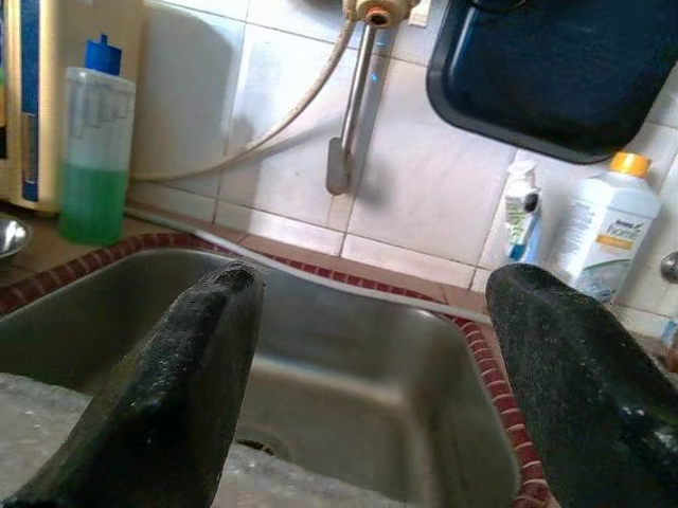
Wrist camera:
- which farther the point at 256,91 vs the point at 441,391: point at 256,91
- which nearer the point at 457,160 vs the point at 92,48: point at 92,48
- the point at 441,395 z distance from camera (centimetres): 48.4
